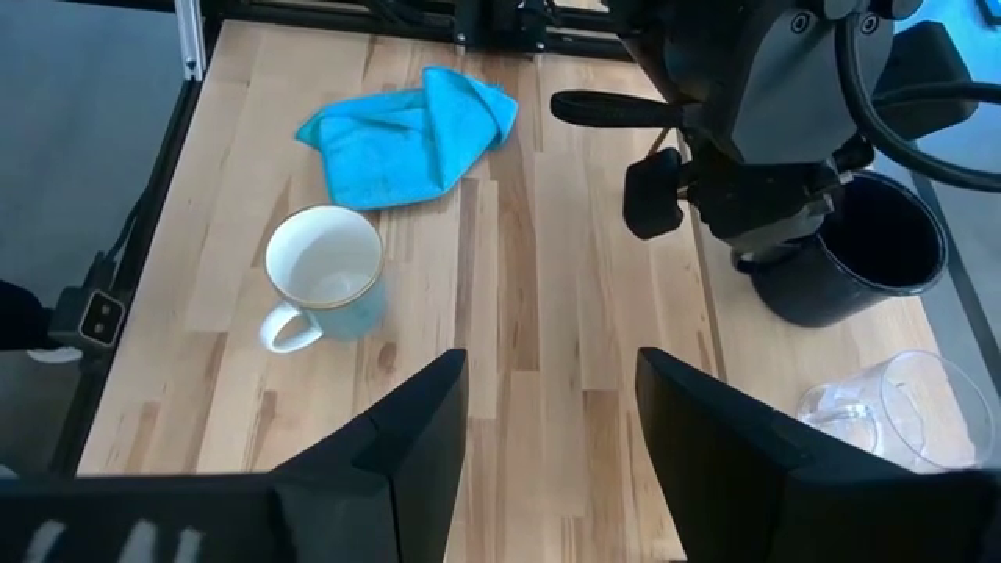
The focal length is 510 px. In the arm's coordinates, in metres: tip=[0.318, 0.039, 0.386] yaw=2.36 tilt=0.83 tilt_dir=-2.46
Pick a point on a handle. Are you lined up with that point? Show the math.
Handle: pixel (283, 313)
Going straight down, the gripper lands at: (471, 494)
Error right in the image ≈ -0.162 m
Error up in the image ≈ 0.126 m
Image right, in the arm's axes = (cos(yaw), sin(yaw)) = (cos(2.36), sin(2.36)) = (-0.710, 0.704)
Image up, in the arm's axes = (-sin(yaw), cos(yaw)) = (-0.704, -0.710)
Move = error right × image right + error up × image up = -0.162 × (-0.710, 0.704) + 0.126 × (-0.704, -0.710) = (0.026, -0.204) m
Target = tip + move = (0.318, 0.039) + (0.026, -0.204) = (0.344, -0.165) m
Length of the move = √(0.026² + (-0.204)²) = 0.206 m
Lined up (within 0.02 m)? 0.206 ≥ 0.02, so no
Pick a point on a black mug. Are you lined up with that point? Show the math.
Black mug: pixel (873, 257)
Going straight down, the gripper lands at: (471, 494)
Error right in the image ≈ 0.300 m
Error up in the image ≈ 0.164 m
Image right, in the arm's axes = (cos(yaw), sin(yaw)) = (cos(2.36), sin(2.36)) = (-0.710, 0.704)
Image up, in the arm's axes = (-sin(yaw), cos(yaw)) = (-0.704, -0.710)
Move = error right × image right + error up × image up = 0.300 × (-0.710, 0.704) + 0.164 × (-0.704, -0.710) = (-0.328, 0.095) m
Target = tip + move = (0.318, 0.039) + (-0.328, 0.095) = (-0.010, 0.134) m
Length of the move = √((-0.328)² + 0.095²) = 0.341 m
Lined up (within 0.02 m)? 0.341 ≥ 0.02, so no
